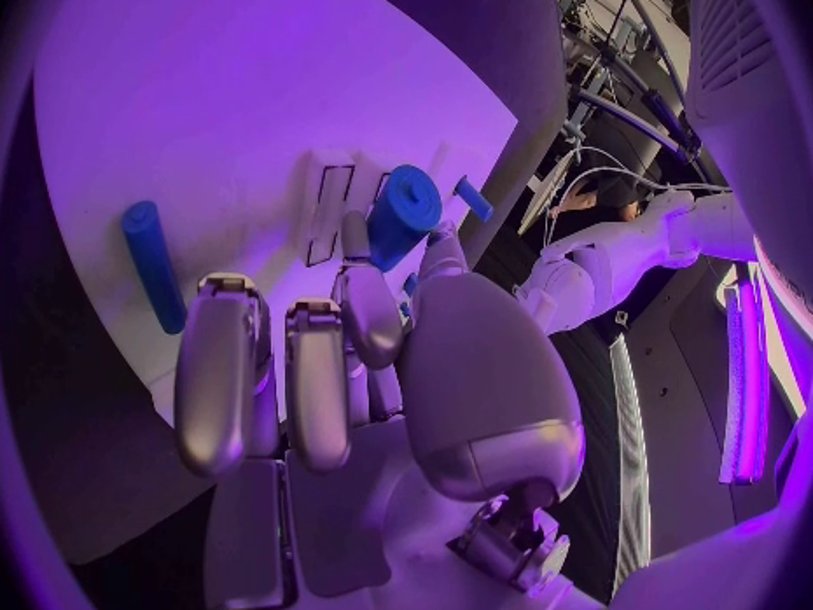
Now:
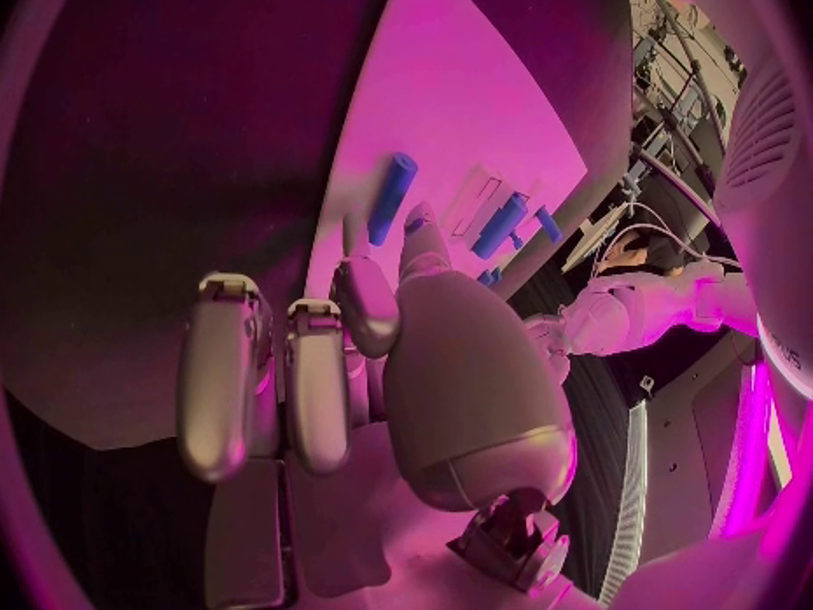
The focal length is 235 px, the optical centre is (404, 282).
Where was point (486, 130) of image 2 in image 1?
[294, 104]
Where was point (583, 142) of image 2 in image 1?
[500, 85]
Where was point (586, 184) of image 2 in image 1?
[522, 143]
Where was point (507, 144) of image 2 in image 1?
[354, 111]
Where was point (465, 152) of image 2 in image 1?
[270, 153]
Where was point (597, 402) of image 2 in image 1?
[575, 351]
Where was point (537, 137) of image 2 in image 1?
[413, 87]
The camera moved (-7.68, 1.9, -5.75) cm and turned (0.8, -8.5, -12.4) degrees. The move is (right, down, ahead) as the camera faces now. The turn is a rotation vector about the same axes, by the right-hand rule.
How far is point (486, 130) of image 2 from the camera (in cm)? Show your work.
In image 1: (294, 104)
Lens distortion: too large to triangulate
Estimated depth ≈ 14.5 cm
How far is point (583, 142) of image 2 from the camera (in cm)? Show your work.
In image 1: (500, 85)
Lens distortion: too large to triangulate
Estimated depth ≈ 22.8 cm
